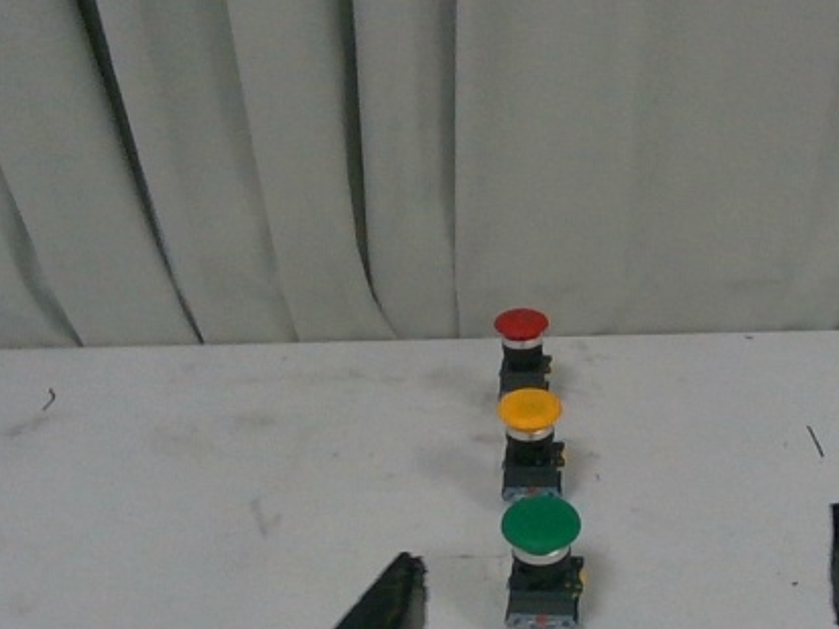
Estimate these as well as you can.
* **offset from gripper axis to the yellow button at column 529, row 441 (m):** 0.009 to the left, then 0.198 down
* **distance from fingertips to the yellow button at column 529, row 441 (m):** 0.373
